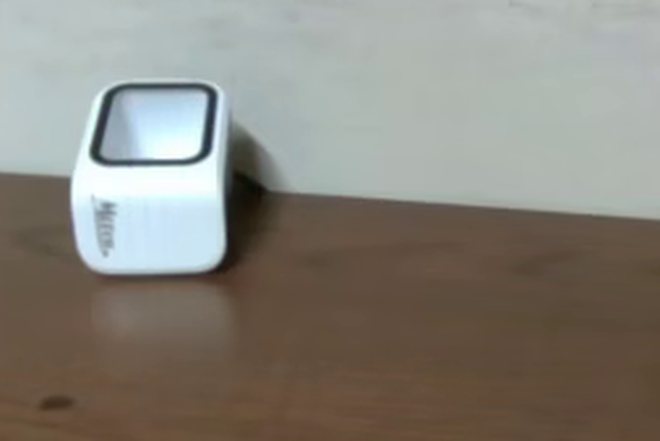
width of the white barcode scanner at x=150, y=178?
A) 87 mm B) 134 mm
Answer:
A
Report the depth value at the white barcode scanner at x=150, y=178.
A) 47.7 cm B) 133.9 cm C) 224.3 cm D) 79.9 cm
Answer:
A
